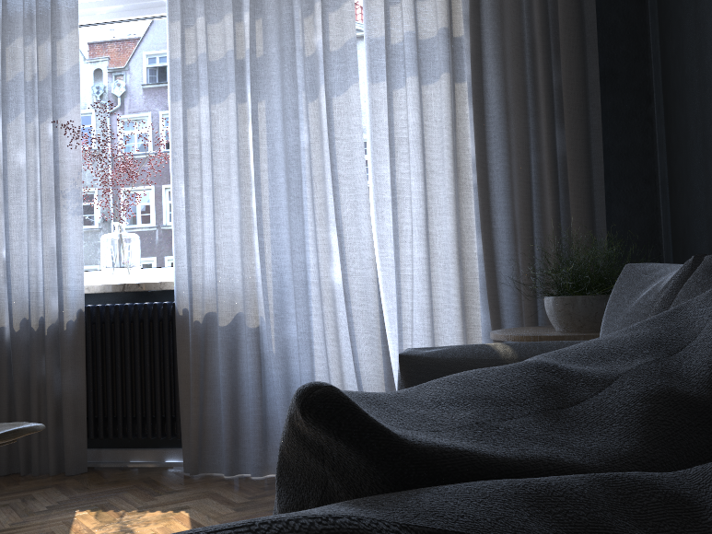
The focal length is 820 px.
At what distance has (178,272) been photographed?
3560 mm

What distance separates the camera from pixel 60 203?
3.65 metres

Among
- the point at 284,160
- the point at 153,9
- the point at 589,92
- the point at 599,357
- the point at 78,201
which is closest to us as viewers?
the point at 599,357

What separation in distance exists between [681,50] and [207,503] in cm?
232

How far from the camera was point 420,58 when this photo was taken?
131 inches

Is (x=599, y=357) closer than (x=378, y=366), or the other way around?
(x=599, y=357)

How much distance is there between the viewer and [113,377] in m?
3.69

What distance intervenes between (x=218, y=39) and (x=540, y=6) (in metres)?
1.36

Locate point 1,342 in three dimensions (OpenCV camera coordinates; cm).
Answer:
(-159, 34, 369)

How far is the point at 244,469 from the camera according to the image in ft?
11.4

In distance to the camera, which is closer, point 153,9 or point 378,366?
point 378,366

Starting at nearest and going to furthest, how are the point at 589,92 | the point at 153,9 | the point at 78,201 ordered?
the point at 589,92 < the point at 78,201 < the point at 153,9

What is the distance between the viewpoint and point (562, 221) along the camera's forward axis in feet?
10.6

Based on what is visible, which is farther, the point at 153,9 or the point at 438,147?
the point at 153,9

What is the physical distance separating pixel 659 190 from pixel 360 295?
1296mm

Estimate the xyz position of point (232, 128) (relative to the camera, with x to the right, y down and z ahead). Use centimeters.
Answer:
(-53, -60, 353)

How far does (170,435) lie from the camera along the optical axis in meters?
3.58

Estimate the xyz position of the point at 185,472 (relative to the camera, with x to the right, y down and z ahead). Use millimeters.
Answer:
(-733, 886, 3550)

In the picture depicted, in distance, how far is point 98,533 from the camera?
2.71 m

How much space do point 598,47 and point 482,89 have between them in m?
0.56

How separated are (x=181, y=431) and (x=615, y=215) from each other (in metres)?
2.06

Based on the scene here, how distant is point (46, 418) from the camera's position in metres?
3.68

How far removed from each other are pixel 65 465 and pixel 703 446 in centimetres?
349
